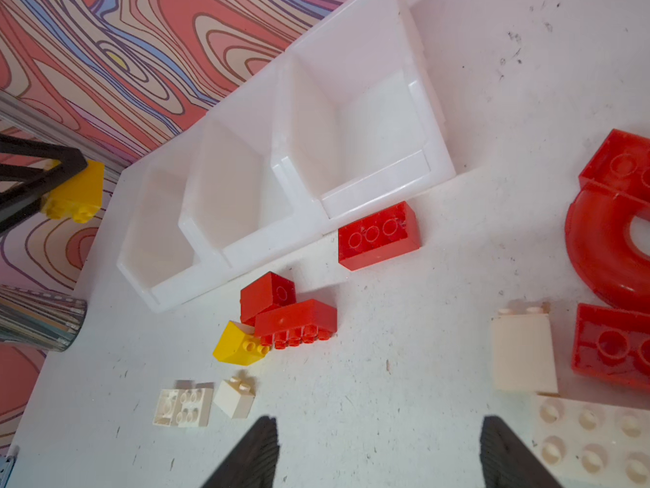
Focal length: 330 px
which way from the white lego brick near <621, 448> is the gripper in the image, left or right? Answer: Left
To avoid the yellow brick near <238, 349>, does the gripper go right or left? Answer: Right
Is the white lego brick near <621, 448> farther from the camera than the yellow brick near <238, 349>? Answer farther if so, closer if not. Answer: Closer
